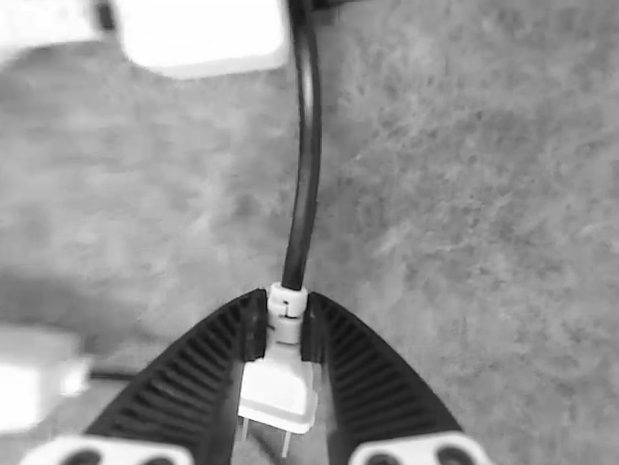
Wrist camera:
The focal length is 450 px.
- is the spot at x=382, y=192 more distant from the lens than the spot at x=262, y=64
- yes
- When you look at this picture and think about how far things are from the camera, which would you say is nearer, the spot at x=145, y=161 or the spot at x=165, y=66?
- The spot at x=165, y=66 is nearer the lens.
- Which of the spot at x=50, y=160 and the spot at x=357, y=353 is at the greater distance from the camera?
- The spot at x=50, y=160 is further.
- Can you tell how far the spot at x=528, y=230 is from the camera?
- Its depth is about 125 mm.
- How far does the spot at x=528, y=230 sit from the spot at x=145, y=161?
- Somewhere around 106 mm.
